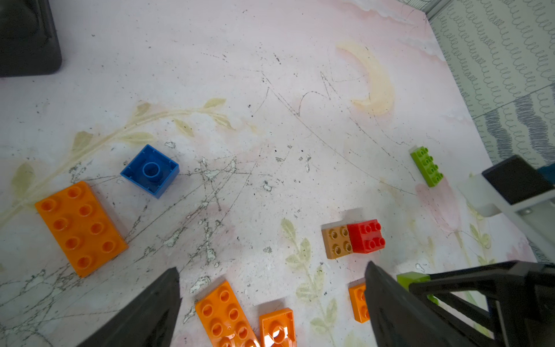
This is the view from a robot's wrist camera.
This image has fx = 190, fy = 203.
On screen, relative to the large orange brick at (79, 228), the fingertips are lower.
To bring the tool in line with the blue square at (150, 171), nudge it left.
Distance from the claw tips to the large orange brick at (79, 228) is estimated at 15.7 cm.
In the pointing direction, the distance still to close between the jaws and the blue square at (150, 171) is 9.5 cm.
